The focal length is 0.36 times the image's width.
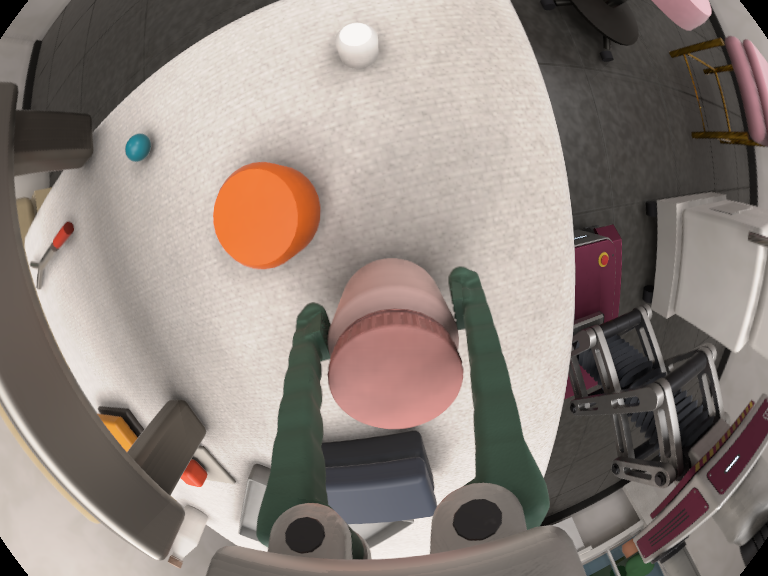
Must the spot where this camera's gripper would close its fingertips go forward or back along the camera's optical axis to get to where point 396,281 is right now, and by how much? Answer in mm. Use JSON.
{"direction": "back", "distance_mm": 38}

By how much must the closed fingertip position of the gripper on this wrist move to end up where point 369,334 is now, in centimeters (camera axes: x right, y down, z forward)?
(-0.8, 0.8, -6.8)

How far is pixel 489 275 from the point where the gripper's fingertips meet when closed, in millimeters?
86

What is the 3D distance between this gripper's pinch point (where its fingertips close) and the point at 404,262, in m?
0.028

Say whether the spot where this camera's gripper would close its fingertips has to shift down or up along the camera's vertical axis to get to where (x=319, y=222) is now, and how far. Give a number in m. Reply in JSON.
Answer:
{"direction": "up", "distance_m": 0.056}

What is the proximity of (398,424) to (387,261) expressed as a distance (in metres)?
0.098

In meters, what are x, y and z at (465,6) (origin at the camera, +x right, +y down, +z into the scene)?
(0.064, -0.220, 0.127)

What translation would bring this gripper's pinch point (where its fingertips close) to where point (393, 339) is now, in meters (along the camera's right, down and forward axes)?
(0.001, 0.010, -0.068)

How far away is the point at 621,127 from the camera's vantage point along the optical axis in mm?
738

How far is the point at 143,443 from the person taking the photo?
17.3 centimetres

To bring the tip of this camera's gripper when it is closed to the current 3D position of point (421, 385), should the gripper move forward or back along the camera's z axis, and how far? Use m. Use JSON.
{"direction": "back", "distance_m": 0.060}

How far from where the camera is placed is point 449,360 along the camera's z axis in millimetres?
109

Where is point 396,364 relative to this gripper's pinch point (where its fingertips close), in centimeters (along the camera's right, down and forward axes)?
(0.2, 2.2, -6.4)

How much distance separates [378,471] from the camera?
213 millimetres

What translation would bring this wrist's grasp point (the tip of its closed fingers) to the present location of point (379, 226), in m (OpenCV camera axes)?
(-0.006, -0.053, 0.017)

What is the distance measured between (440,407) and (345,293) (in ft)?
0.265

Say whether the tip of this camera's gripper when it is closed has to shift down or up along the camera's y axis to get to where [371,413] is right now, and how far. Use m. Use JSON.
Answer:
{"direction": "down", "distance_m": 0.049}

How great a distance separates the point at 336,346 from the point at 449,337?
0.162 ft

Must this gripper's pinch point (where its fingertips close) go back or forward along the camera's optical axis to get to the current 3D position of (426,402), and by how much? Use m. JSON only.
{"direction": "back", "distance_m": 0.056}

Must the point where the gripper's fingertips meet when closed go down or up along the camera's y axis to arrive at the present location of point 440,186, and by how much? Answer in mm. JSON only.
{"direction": "up", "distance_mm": 80}
